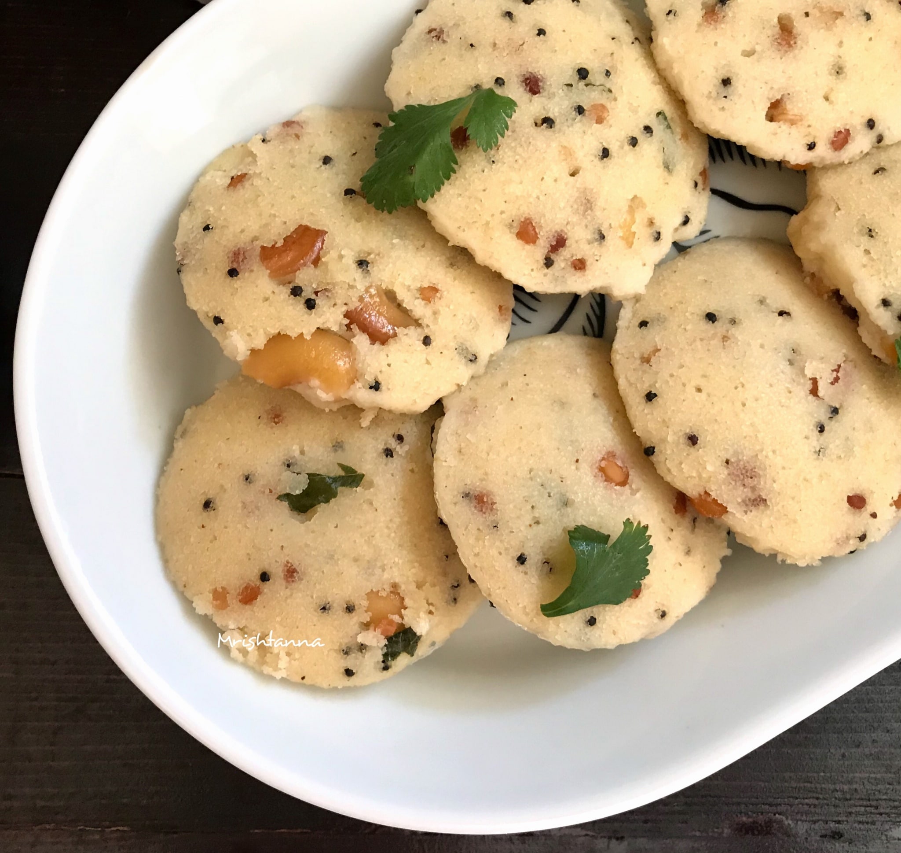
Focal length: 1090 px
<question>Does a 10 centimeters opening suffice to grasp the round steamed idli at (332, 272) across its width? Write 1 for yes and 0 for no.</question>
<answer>1</answer>
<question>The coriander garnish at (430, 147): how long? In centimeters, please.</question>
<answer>About 3.3 centimeters</answer>
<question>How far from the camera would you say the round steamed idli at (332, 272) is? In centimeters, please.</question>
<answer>About 21.9 centimeters</answer>
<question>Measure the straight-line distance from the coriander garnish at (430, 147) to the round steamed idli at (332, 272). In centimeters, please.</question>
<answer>About 3.2 centimeters</answer>
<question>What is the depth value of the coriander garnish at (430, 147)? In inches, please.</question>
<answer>About 8.2 inches</answer>
